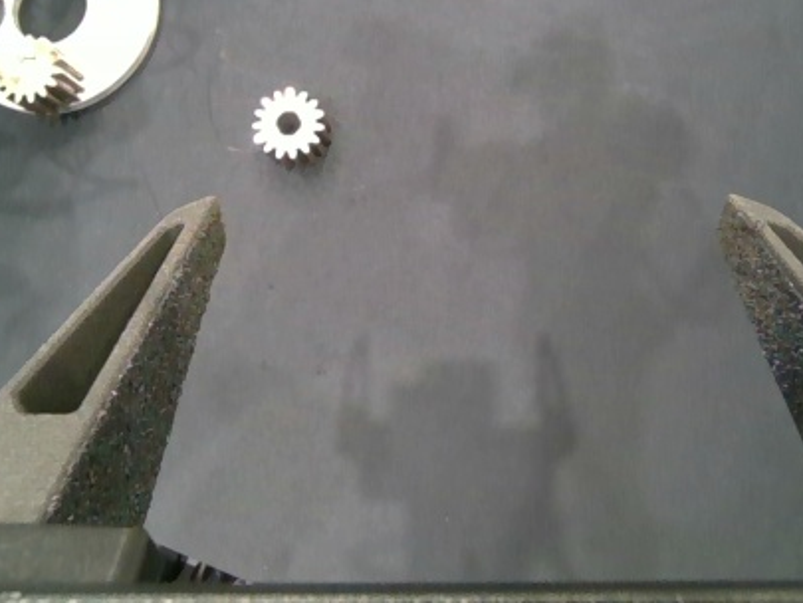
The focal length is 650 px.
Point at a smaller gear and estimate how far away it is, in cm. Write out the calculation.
Position in the image: (38, 78)
Opposite edges: (5, 47), (66, 107)
Size in the image = sqrt((66 - 5)^2 + (107 - 47)^2) = 86 px
Real size: about 5.4 cm
Depth = focal length * real size / size in the image = 650 * 5.4 / 86 = 40.8 cm
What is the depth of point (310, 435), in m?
0.372
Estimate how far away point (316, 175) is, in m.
0.394
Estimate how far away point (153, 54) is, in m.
0.410
